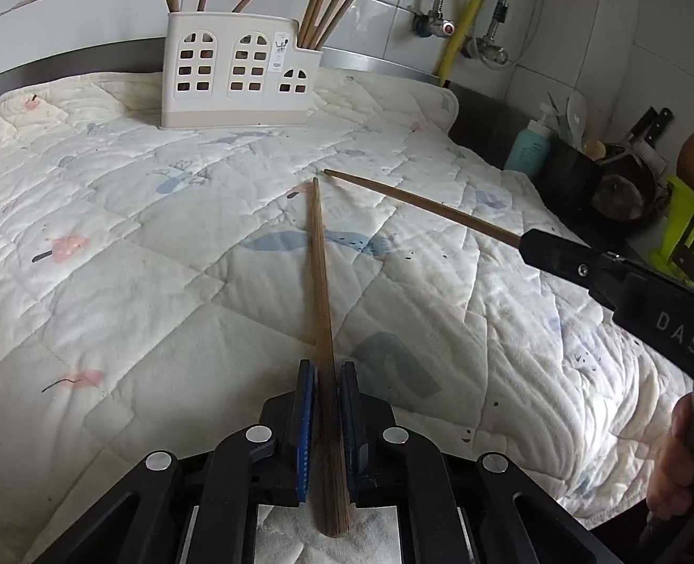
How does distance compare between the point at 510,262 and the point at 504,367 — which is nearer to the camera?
the point at 504,367

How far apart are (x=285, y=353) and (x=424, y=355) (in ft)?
0.211

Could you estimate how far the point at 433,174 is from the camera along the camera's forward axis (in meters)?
0.357

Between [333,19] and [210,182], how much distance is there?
0.258 m

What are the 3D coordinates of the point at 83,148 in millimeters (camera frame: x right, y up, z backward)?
(-271, 143, -234)

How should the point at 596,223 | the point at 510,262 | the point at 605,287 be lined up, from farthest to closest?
1. the point at 596,223
2. the point at 510,262
3. the point at 605,287

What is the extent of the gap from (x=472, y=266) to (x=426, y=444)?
17.2 centimetres

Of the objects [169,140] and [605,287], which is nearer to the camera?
[605,287]

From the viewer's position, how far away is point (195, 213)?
0.189 meters

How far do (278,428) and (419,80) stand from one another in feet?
1.935

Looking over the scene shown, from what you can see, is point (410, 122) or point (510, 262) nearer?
point (510, 262)

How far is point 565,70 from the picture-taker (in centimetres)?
43.5

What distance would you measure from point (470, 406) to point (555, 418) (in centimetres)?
5.5

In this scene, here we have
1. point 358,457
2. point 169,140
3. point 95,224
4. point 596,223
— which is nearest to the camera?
point 358,457

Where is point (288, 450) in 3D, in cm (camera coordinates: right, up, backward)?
(-1.4, -4.2, -7.1)

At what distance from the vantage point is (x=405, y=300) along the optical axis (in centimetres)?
17.5

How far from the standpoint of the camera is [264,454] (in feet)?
0.226

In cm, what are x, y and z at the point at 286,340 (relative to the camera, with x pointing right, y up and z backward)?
(-2.6, -2.5, -13.7)

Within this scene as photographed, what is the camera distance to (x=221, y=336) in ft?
0.424

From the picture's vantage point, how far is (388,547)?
8.0 centimetres

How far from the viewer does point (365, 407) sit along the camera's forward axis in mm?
91

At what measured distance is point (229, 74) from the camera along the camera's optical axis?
29.4 centimetres

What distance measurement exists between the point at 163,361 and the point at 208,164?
0.635 ft
